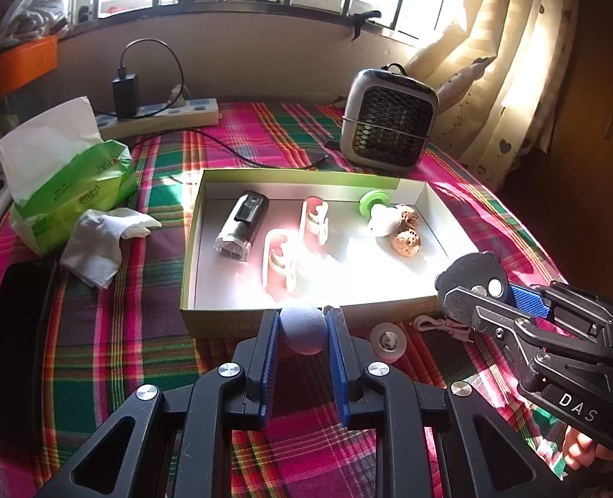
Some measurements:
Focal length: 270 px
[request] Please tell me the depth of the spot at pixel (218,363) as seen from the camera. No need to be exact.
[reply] approximately 6 in
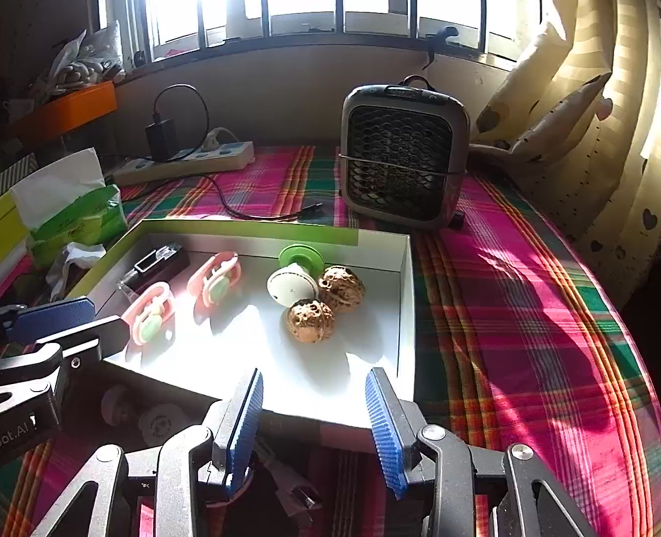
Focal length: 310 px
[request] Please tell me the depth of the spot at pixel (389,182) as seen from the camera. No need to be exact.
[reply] approximately 11 in
